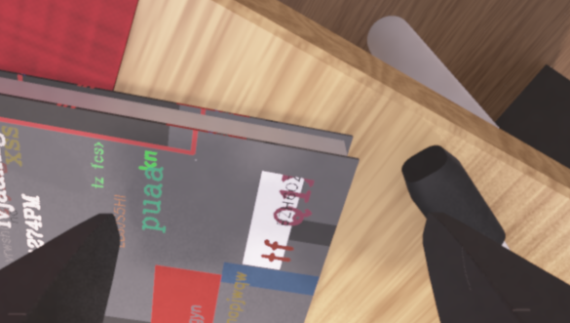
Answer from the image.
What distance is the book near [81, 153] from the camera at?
Roughly 10.4 centimeters from the viewpoint.
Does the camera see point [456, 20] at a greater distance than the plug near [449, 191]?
yes
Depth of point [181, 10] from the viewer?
The depth is 10.1 centimeters.
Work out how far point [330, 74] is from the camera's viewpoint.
10.8 centimeters, roughly.
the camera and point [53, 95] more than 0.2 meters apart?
no
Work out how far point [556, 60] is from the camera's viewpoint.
96.7 centimeters, roughly.
